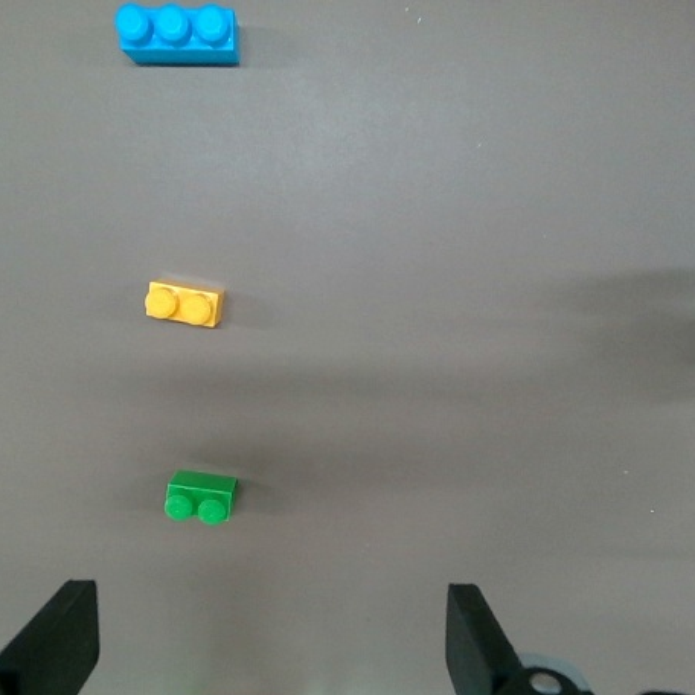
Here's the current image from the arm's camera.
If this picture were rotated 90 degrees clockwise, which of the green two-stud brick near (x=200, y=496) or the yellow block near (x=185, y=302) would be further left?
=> the green two-stud brick
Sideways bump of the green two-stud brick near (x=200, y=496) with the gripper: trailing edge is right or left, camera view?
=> right
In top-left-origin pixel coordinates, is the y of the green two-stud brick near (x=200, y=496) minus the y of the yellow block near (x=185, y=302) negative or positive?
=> positive
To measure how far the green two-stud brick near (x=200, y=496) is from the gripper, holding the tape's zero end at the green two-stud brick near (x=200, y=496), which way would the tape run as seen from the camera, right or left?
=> right
